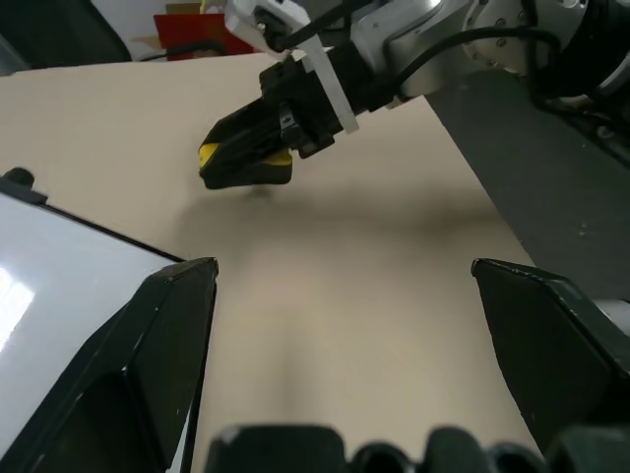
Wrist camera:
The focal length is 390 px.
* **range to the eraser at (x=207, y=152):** 28 cm
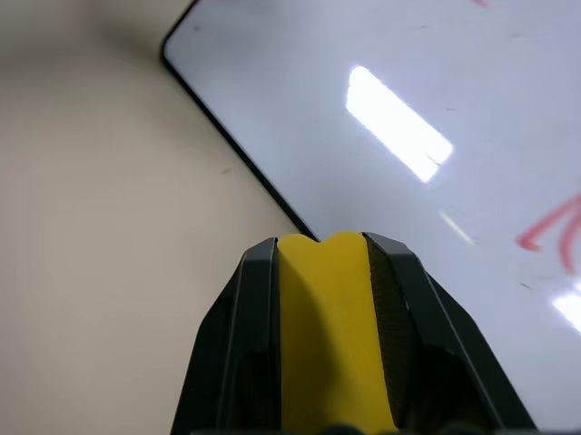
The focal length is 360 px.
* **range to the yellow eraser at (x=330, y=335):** 8 cm
